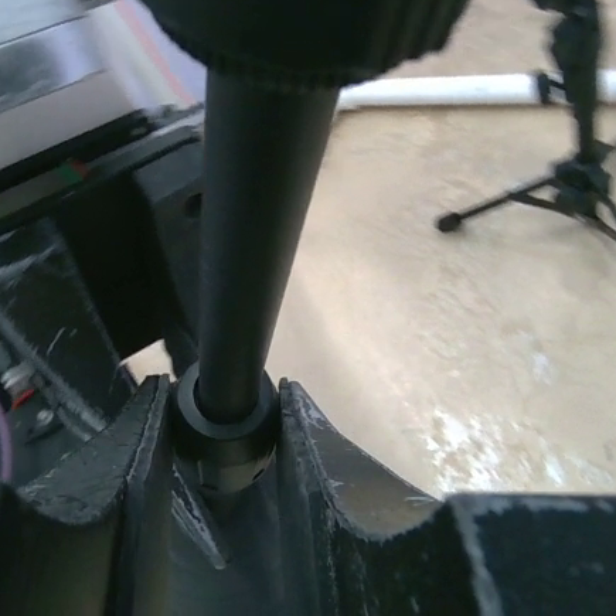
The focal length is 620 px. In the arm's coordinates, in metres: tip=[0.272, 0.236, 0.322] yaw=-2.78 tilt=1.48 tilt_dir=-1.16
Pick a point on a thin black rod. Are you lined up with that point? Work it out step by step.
Thin black rod: pixel (265, 126)
Where the gripper would land if lowered straight down: (451, 612)
Error right in the picture ≈ 0.045 m, after correcting for the viewing angle (in raw pixels, the point is left of the landing spot)
Error up in the picture ≈ -0.023 m, after correcting for the viewing angle (in raw pixels, the point is above the landing spot)
Picture right, in the arm's axes = (cos(yaw), sin(yaw)) = (cos(-2.78), sin(-2.78)) = (-0.935, -0.354)
Picture up, in the arm's axes = (-sin(yaw), cos(yaw)) = (0.354, -0.935)
Move = error right × picture right + error up × picture up = 0.045 × (-0.935, -0.354) + (-0.023) × (0.354, -0.935) = (-0.050, 0.006) m
Goal = tip + move = (0.272, 0.236) + (-0.050, 0.006) = (0.222, 0.242) m
Distance to move = √((-0.050)² + 0.006²) = 0.050 m
Lined up (within 0.02 m)? 0.050 ≥ 0.02, so no
